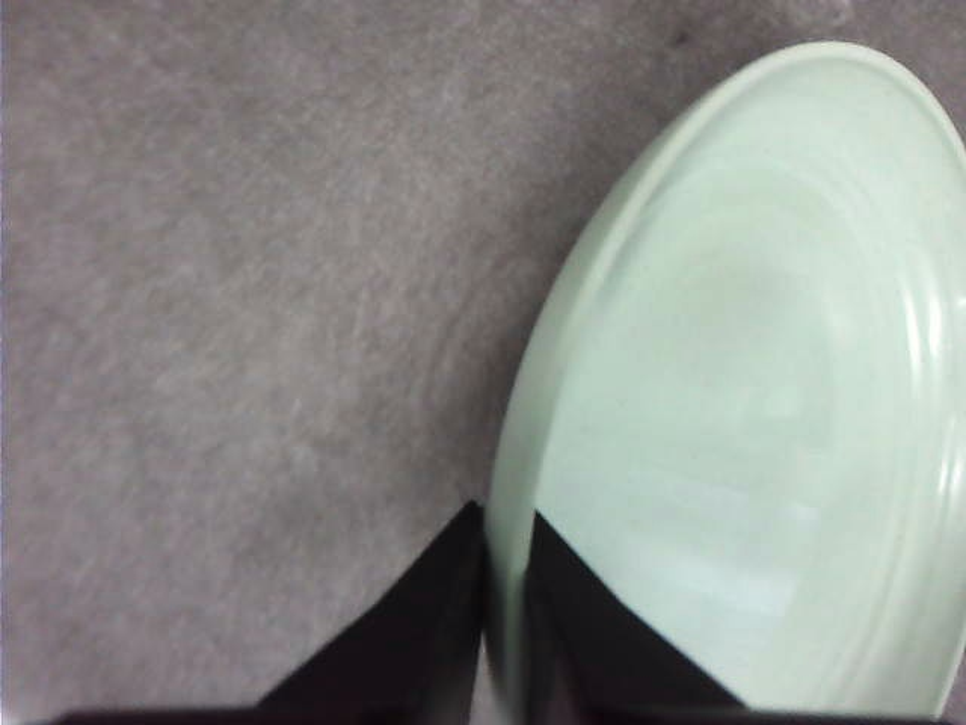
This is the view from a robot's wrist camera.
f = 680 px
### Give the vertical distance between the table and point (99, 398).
About 0.000 meters.

